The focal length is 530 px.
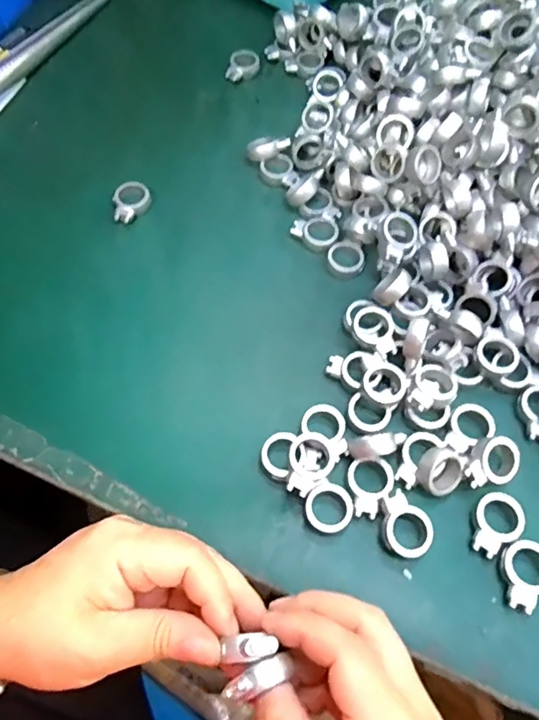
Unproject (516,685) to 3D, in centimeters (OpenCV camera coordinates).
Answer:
(12.2, 16.1, 26.4)

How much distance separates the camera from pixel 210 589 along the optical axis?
0.234 meters

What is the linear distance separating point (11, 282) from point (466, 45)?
36.7 centimetres

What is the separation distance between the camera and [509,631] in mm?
275

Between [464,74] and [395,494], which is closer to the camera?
[395,494]

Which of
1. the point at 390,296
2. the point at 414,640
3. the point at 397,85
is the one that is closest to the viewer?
the point at 414,640

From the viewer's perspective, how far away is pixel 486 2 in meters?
0.395

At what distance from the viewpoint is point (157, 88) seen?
46.1 cm

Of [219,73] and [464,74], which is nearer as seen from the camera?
[464,74]

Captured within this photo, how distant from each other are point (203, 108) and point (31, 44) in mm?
165

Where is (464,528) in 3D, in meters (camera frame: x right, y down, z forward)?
(0.108, 0.093, 0.296)

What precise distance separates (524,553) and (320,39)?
43.1cm

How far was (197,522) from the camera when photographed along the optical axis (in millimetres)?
298

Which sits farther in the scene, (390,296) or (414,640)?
(390,296)

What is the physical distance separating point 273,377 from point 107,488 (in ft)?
0.393

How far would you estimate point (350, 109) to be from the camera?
0.426 meters

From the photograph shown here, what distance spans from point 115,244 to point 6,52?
22.1 centimetres

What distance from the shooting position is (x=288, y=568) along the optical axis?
0.290 metres

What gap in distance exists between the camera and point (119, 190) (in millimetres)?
395

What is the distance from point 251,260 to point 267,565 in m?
0.207

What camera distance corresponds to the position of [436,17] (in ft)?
1.387

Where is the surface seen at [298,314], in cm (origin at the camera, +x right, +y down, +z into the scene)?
(2.0, -3.1, 36.4)

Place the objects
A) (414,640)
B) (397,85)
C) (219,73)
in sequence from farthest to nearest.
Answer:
(219,73)
(397,85)
(414,640)
